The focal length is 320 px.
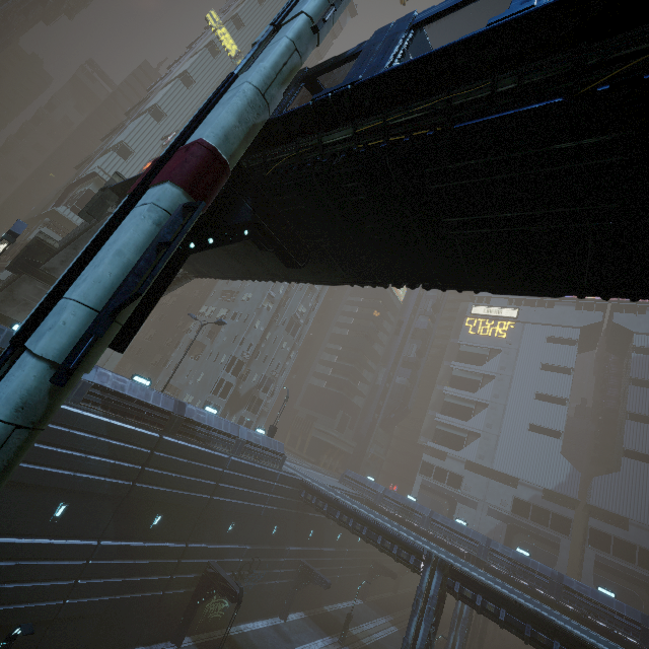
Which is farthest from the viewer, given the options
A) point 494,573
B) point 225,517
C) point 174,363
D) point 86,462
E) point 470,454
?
point 470,454

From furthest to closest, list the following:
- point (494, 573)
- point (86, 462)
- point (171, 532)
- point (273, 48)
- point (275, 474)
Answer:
1. point (494, 573)
2. point (275, 474)
3. point (171, 532)
4. point (86, 462)
5. point (273, 48)

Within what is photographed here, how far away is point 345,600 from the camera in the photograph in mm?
40562

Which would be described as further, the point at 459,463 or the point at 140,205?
the point at 459,463

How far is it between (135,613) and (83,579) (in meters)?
4.92

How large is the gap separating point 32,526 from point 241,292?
3304 centimetres

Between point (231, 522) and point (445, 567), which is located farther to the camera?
point (231, 522)

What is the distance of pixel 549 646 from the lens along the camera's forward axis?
59.5ft

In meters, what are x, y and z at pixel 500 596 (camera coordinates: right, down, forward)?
(10.80, 16.72, 19.92)

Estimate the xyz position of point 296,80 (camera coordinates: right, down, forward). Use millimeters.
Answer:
(-777, -6793, 9039)

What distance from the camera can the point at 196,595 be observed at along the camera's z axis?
22.5 meters

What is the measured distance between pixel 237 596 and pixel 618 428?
70.4m

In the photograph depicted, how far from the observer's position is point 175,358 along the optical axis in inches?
1781

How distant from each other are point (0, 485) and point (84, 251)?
12.0ft

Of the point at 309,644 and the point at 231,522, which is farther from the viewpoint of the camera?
the point at 309,644

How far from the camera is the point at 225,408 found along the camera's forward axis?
41812 mm

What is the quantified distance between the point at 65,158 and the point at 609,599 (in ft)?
367

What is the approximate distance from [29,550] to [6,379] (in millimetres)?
17254

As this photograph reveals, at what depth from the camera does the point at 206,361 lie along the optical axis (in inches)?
1624

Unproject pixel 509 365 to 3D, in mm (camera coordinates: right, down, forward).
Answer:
(36963, 8203, 64812)

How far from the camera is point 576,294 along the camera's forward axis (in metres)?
6.95

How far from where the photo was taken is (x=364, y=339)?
64.9 metres

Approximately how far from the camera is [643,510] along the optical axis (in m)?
46.0
